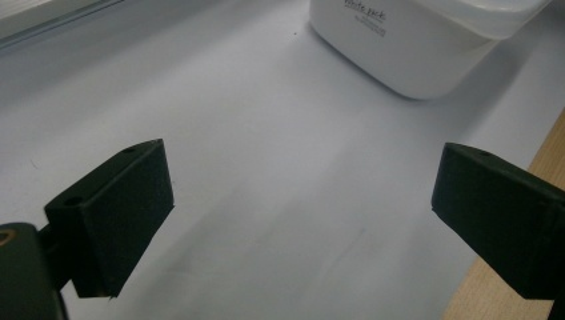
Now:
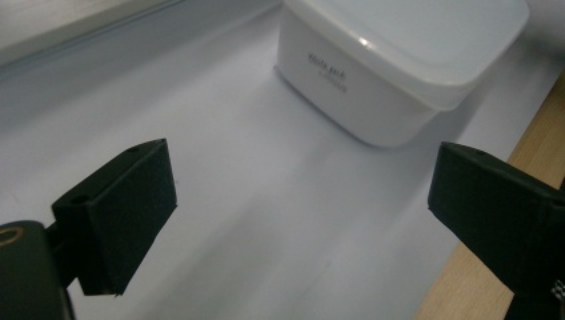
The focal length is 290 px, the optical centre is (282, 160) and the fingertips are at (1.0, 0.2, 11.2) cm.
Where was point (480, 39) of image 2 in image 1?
out of view
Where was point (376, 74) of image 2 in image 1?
[420, 8]
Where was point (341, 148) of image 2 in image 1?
[377, 105]
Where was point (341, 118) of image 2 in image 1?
[378, 70]
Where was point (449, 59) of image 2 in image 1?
out of view
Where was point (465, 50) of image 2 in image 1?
out of view
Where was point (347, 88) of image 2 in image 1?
[386, 31]
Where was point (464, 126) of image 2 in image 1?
[513, 76]
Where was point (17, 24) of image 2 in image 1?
out of view
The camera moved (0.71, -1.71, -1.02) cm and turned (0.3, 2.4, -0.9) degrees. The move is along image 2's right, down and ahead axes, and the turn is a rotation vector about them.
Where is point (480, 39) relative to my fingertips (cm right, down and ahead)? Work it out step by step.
Match in image 1: out of view, so can't triangulate
Estimated depth ≈ 14.2 cm
Right of the camera = (x − centre x) × depth ÷ focal length = (480 − 282) × 14.2 ÷ 290 = 9.7 cm
Down from the camera = (y − centre y) × depth ÷ focal length = (39 − 160) × 14.2 ÷ 290 = -5.9 cm
From the fingertips = (right, down, depth) − fingertips = (9.7, -5.9, 14.2) − (1.0, 0.2, 11.2) = (8.7, -6.1, 3.0) cm
Between the fingers? no
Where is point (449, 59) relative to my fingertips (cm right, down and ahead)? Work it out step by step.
Match in image 1: out of view, so can't triangulate
Estimated depth ≈ 13.1 cm
Right of the camera = (x − centre x) × depth ÷ focal length = (449 − 282) × 13.1 ÷ 290 = 7.5 cm
Down from the camera = (y − centre y) × depth ÷ focal length = (59 − 160) × 13.1 ÷ 290 = -4.6 cm
From the fingertips = (right, down, depth) − fingertips = (7.5, -4.6, 13.1) − (1.0, 0.2, 11.2) = (6.5, -4.8, 1.9) cm
Between the fingers? no
